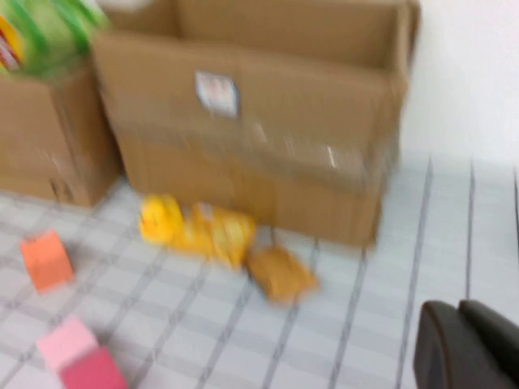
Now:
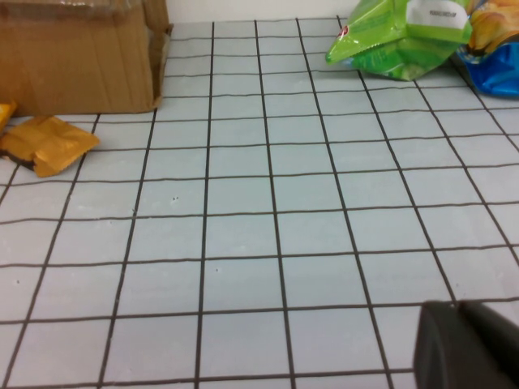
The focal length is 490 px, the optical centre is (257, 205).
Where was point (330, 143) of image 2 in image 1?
out of view
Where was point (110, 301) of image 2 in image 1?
out of view
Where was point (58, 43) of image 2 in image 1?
[309, 192]
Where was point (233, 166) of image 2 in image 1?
hidden
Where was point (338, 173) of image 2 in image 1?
out of view
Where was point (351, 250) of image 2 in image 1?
out of view
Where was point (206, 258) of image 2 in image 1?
out of view
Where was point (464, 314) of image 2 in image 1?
on the gripper
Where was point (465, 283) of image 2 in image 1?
out of view
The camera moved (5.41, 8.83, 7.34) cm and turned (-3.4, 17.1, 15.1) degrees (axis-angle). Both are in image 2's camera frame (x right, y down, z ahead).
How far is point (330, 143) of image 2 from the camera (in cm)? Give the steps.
Same point in image 1: out of view, so can't triangulate
Depth: about 39.1 cm
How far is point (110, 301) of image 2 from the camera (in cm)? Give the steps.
Same point in image 1: out of view, so can't triangulate
Depth: about 28.1 cm
